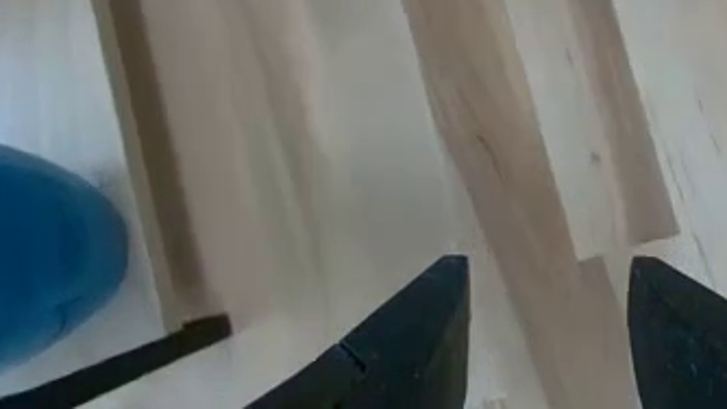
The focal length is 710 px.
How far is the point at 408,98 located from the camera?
1.024 feet

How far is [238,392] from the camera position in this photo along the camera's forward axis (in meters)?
0.34

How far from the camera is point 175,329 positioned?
0.30 m

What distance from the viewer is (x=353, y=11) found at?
0.32 meters

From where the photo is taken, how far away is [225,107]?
340 mm

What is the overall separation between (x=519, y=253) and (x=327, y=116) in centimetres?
10.5

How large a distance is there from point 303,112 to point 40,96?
0.346ft

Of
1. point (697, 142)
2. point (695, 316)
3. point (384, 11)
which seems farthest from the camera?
point (384, 11)

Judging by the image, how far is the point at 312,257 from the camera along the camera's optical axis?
0.33 m

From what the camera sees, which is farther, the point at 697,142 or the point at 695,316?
the point at 697,142

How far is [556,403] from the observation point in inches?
11.45

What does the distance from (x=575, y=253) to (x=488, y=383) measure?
67 mm

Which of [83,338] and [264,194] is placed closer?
[83,338]

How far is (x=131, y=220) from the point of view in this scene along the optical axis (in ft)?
0.99

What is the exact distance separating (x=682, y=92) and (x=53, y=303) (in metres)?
0.25

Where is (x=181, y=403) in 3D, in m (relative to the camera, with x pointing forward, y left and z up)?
(0.345, 0.080, -0.090)

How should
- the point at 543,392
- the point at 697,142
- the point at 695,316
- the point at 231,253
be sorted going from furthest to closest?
the point at 231,253 → the point at 543,392 → the point at 697,142 → the point at 695,316

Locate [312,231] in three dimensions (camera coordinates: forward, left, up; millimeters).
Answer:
(326, 21, -12)

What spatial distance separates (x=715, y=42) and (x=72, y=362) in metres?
0.29

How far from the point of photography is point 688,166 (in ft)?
0.90

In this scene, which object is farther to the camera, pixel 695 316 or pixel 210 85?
pixel 210 85

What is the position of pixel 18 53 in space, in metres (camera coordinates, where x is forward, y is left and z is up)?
(0.320, 0.141, 0.064)

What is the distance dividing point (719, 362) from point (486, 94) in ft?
0.79
